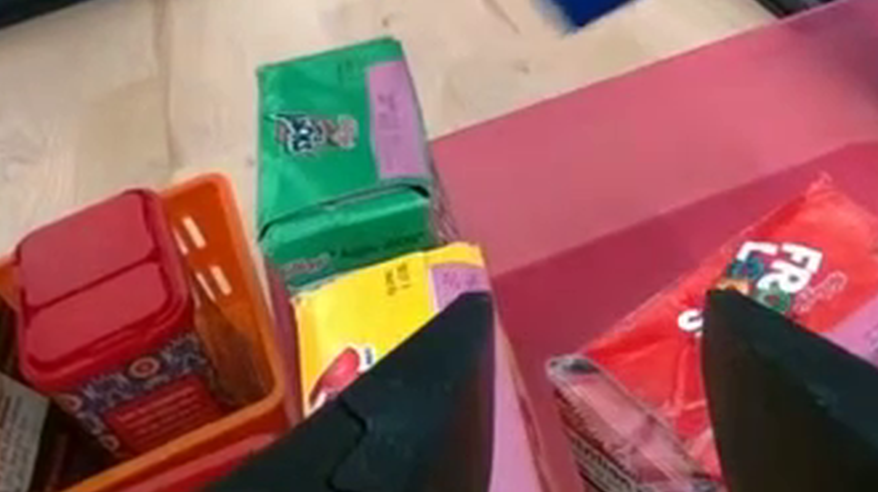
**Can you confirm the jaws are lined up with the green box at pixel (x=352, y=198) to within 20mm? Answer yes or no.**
No.

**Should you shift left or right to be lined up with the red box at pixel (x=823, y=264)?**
Right, as far as I can tell.

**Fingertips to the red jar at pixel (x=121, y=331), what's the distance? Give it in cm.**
Approximately 17.0cm.

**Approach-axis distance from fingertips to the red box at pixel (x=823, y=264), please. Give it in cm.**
That'd be 4.8cm.

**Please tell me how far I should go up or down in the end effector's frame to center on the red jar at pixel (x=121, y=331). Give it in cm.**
Move the gripper 6.4cm down.

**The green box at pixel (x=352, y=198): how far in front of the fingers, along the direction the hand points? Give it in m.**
0.087m more.

